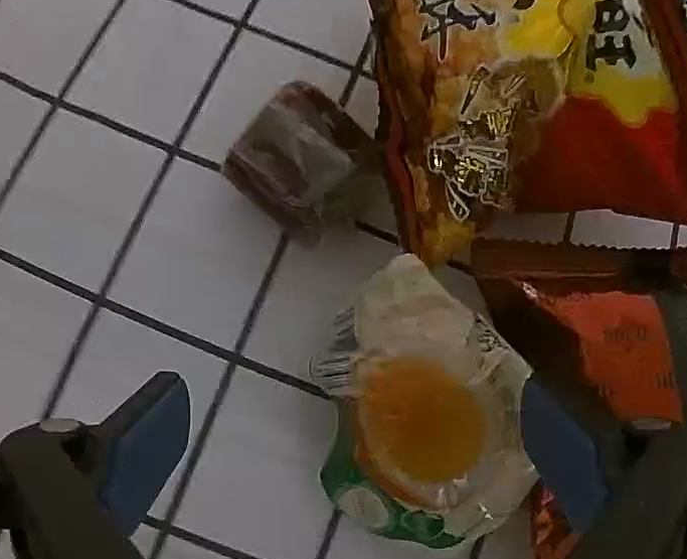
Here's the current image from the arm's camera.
From where the picture was taken, the point at (654, 394) is about 14 centimetres away.
Between the small brown candy located at (293, 155) and the dark orange foil bag located at (625, 329), the distance is 8 centimetres.
The small brown candy located at (293, 155) is at a depth of 16 centimetres.
